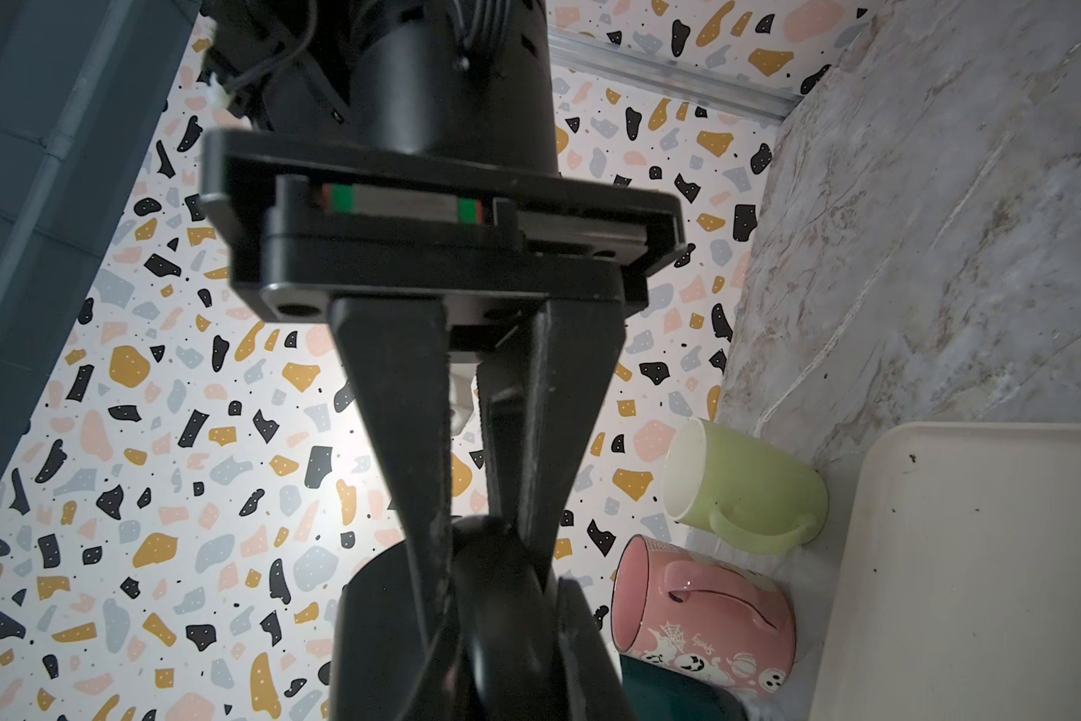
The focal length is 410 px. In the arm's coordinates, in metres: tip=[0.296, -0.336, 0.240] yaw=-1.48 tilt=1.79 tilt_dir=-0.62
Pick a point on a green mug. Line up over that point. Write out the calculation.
Green mug: at (739, 489)
Going straight down, the gripper lands at: (522, 611)
Error right in the image ≈ 0.076 m
Error up in the image ≈ 0.205 m
Image right, in the arm's axes = (cos(yaw), sin(yaw)) = (cos(-1.48), sin(-1.48)) = (0.091, -0.996)
Image up, in the arm's axes = (-sin(yaw), cos(yaw)) = (0.996, 0.091)
Move = error right × image right + error up × image up = 0.076 × (0.091, -0.996) + 0.205 × (0.996, 0.091) = (0.211, -0.057) m
Goal = tip + move = (0.296, -0.336) + (0.211, -0.057) = (0.507, -0.393) m
Distance to move = √(0.211² + (-0.057)²) = 0.219 m
Lined up before the move (within 0.02 m)? 0.219 ≥ 0.02, so no
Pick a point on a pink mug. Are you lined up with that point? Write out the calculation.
Pink mug: at (702, 617)
Going straight down, the gripper lands at: (522, 611)
Error right in the image ≈ -0.012 m (measured parallel to the ground, though from here the point appears right of the landing spot)
Error up in the image ≈ 0.229 m
Image right, in the arm's axes = (cos(yaw), sin(yaw)) = (cos(-1.48), sin(-1.48)) = (0.091, -0.996)
Image up, in the arm's axes = (-sin(yaw), cos(yaw)) = (0.996, 0.091)
Move = error right × image right + error up × image up = -0.012 × (0.091, -0.996) + 0.229 × (0.996, 0.091) = (0.227, 0.033) m
Goal = tip + move = (0.296, -0.336) + (0.227, 0.033) = (0.523, -0.303) m
Distance to move = √(0.227² + 0.033²) = 0.229 m
Lined up (within 0.02 m)? 0.229 ≥ 0.02, so no
